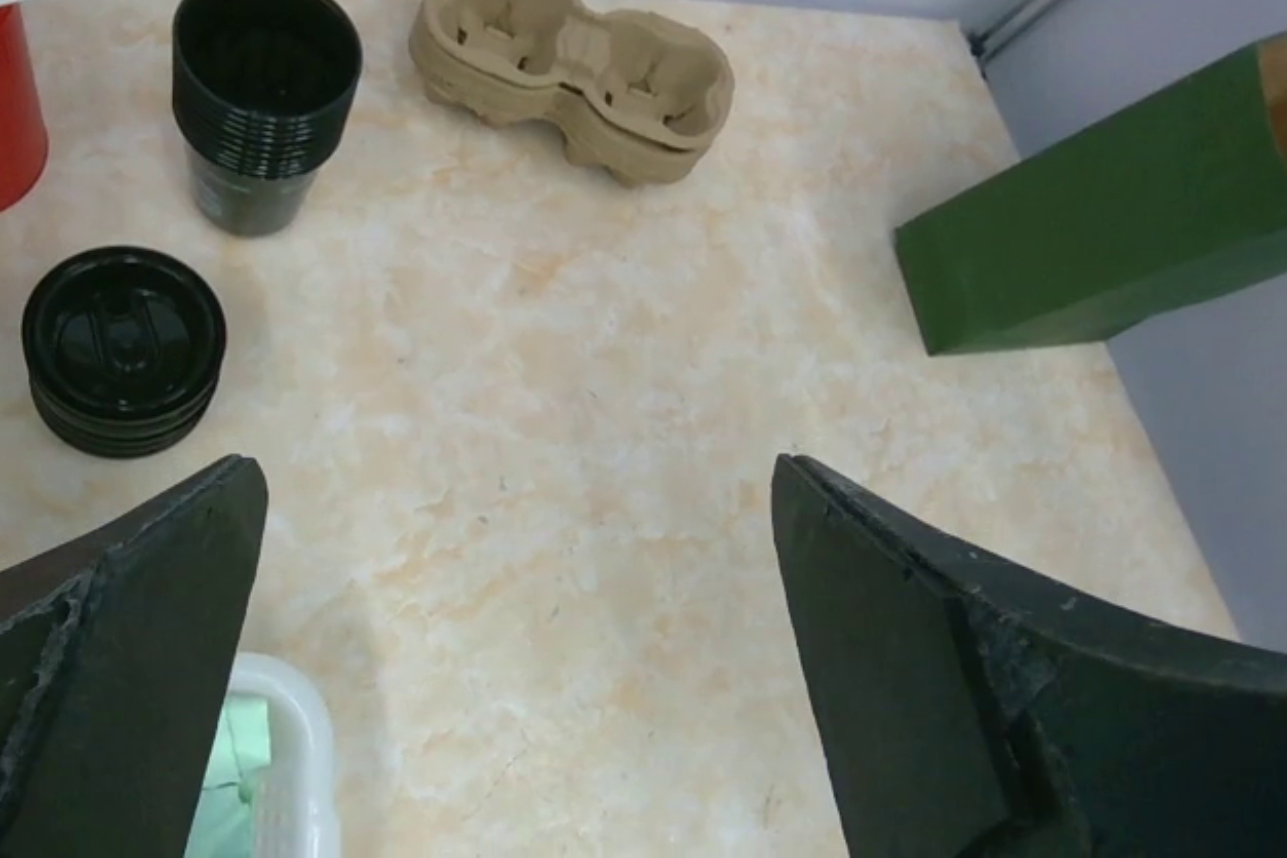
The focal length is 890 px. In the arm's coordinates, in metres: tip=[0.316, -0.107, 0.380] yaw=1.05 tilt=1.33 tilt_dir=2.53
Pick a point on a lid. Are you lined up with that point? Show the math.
Lid: at (122, 313)
Where the gripper would land if it went straight down: (283, 688)
Error right in the image ≈ -0.105 m
Error up in the image ≈ 0.169 m
Image right, in the arm's axes = (cos(yaw), sin(yaw)) = (cos(1.05), sin(1.05)) = (0.498, 0.867)
Image up, in the arm's axes = (-sin(yaw), cos(yaw)) = (-0.867, 0.498)
Move = error right × image right + error up × image up = -0.105 × (0.498, 0.867) + 0.169 × (-0.867, 0.498) = (-0.199, -0.007) m
New position = tip + move = (0.316, -0.107) + (-0.199, -0.007) = (0.117, -0.114) m
Length of the move = √((-0.199)² + (-0.007)²) = 0.199 m
Lined up (within 0.02 m)? 0.199 ≥ 0.02, so no
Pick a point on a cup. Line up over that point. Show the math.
Cup: at (267, 46)
Where the gripper would land if it went straight down: (283, 688)
Error right in the image ≈ -0.056 m
Error up in the image ≈ 0.307 m
Image right, in the arm's axes = (cos(yaw), sin(yaw)) = (cos(1.05), sin(1.05)) = (0.498, 0.867)
Image up, in the arm's axes = (-sin(yaw), cos(yaw)) = (-0.867, 0.498)
Move = error right × image right + error up × image up = -0.056 × (0.498, 0.867) + 0.307 × (-0.867, 0.498) = (-0.294, 0.104) m
New position = tip + move = (0.316, -0.107) + (-0.294, 0.104) = (0.022, -0.003) m
Length of the move = √((-0.294)² + 0.104²) = 0.312 m
Lined up to begin with (within 0.02 m)? 0.312 ≥ 0.02, so no
